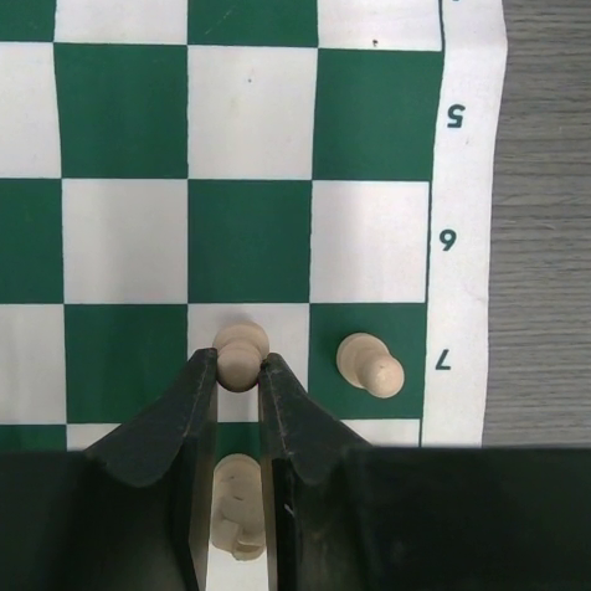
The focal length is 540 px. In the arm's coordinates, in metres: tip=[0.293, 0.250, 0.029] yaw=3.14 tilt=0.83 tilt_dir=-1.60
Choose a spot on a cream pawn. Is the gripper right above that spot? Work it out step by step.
Cream pawn: pixel (239, 349)
Where the gripper would land: (235, 364)
Offset right in the picture ≈ 0.001 m
Offset up in the picture ≈ 0.006 m
Picture right, in the arm's axes = (cos(yaw), sin(yaw)) = (cos(3.14), sin(3.14)) = (-1.000, 0.002)
Picture up, in the arm's axes = (-sin(yaw), cos(yaw)) = (-0.002, -1.000)
Move = offset right × picture right + offset up × picture up = 0.001 × (-1.000, 0.002) + 0.006 × (-0.002, -1.000) = (-0.001, -0.006) m
New position = tip + move = (0.293, 0.250) + (-0.001, -0.006) = (0.292, 0.244) m
Distance to move = √((-0.001)² + (-0.006)²) = 0.006 m
Lined up (within 0.02 m)? 0.006 < 0.02, so yes
